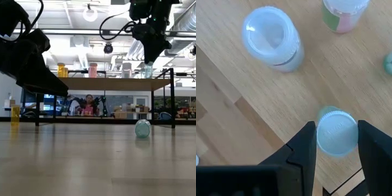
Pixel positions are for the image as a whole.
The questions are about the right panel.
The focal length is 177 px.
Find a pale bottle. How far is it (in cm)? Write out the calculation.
Position in the image: (272, 37)
Opposite edges: (252, 55), (293, 25)
Size in pixels = sqrt((293 - 252)^2 + (55 - 25)^2) = 51 px
Real size: about 2.8 cm
Distance from the camera = focal length * real size / size in pixels = 177 * 2.8 / 51 = 9.7 cm
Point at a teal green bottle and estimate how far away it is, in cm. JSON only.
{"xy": [336, 132], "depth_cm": 10.6}
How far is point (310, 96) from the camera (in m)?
0.164
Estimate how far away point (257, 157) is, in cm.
31.5
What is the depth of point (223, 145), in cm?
31.2
